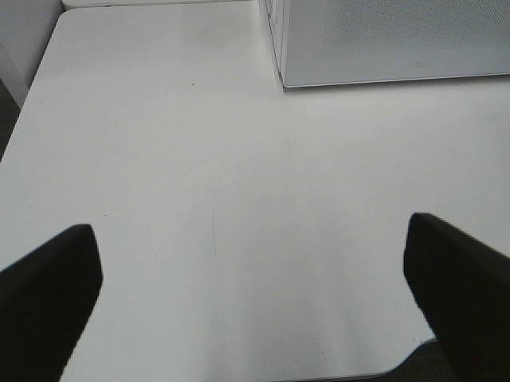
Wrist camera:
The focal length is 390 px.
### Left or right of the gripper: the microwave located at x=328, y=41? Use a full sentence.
To reach the microwave located at x=328, y=41, the hand has to go right.

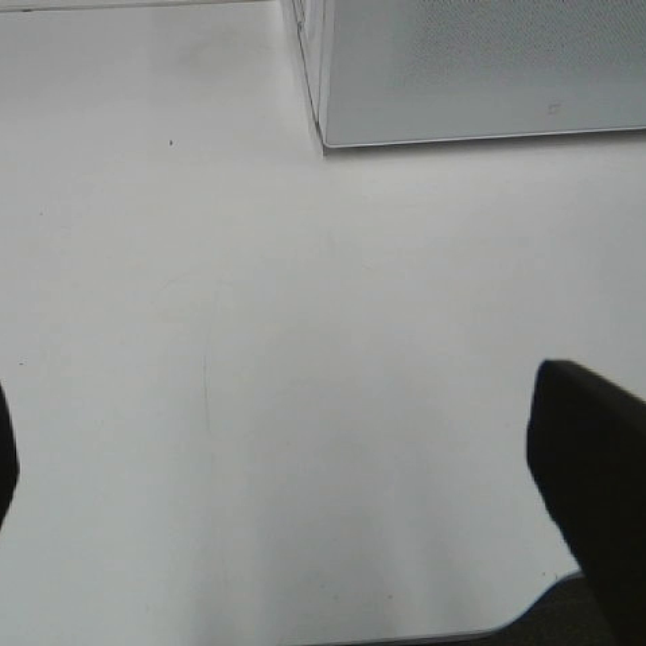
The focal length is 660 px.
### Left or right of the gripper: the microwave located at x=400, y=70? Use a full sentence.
To reach the microwave located at x=400, y=70, the hand has to go right.

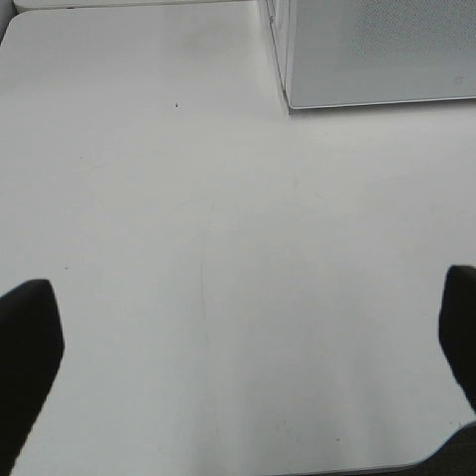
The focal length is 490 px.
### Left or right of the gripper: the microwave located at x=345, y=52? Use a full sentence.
To reach the microwave located at x=345, y=52, the hand has to go right.

